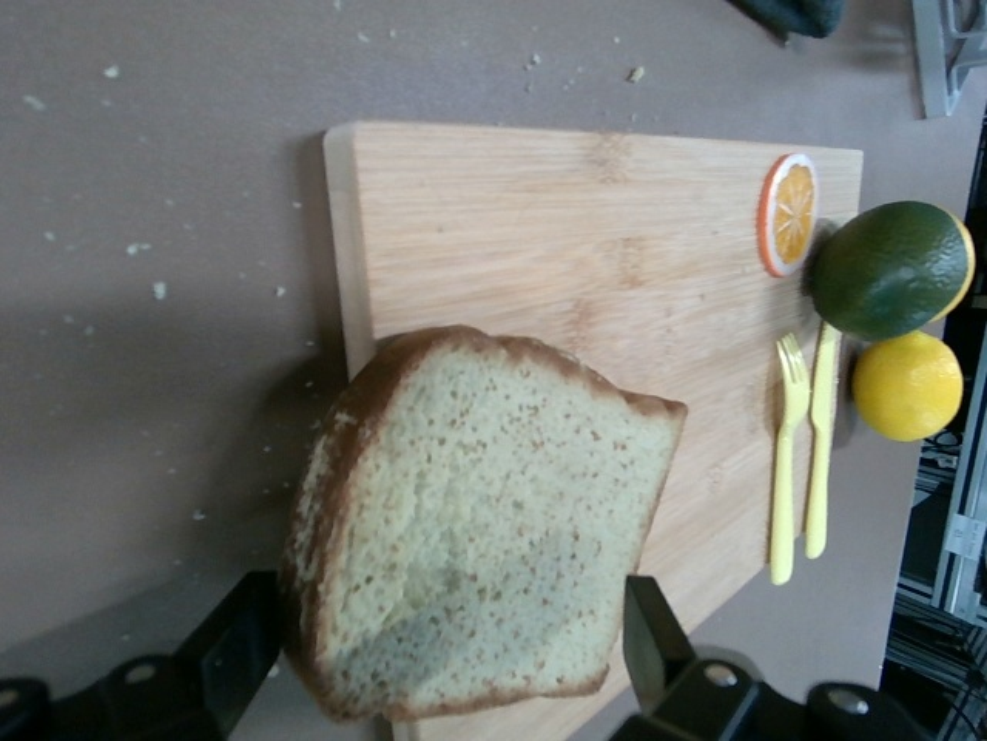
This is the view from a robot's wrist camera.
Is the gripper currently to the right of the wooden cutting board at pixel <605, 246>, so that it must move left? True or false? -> False.
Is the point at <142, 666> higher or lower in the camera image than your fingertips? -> Lower.
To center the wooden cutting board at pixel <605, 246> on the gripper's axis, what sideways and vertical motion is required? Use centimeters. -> Right 5.0 centimeters; up 9.8 centimeters.
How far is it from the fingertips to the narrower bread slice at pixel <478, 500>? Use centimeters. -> 2.5 centimeters.
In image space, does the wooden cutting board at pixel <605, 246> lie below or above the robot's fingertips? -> Above.
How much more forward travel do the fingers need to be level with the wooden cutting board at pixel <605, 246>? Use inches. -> 2.3 inches.
